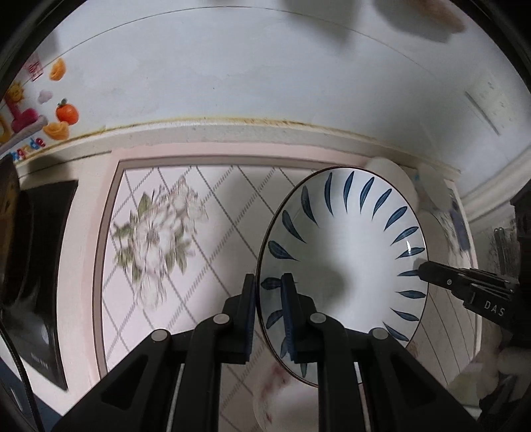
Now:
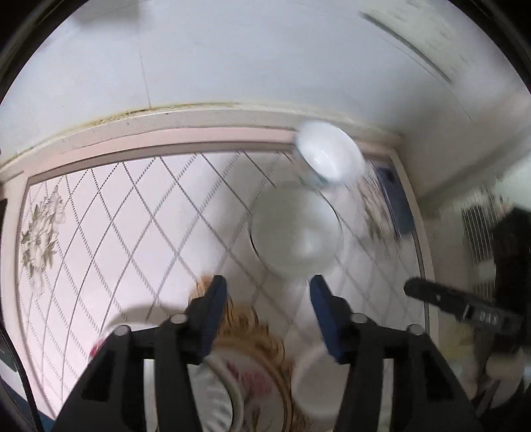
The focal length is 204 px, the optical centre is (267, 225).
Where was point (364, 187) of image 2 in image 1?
[443, 214]
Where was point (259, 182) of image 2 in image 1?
hidden
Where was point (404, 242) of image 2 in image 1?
[464, 257]
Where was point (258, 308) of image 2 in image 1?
hidden
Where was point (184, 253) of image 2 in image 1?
hidden
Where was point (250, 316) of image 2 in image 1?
hidden
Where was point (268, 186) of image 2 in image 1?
hidden
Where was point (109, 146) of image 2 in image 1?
[256, 148]
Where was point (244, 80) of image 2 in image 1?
[387, 123]
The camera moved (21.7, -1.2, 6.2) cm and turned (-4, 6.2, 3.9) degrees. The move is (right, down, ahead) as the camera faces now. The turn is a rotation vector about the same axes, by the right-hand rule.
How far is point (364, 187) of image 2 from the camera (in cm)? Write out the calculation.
In image 1: (443, 214)
Lens distortion: too large to triangulate
Depth by eye ≈ 36.5 cm
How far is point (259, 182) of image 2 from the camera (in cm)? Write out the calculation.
In image 1: hidden, so can't triangulate
Depth by eye ≈ 30.9 cm
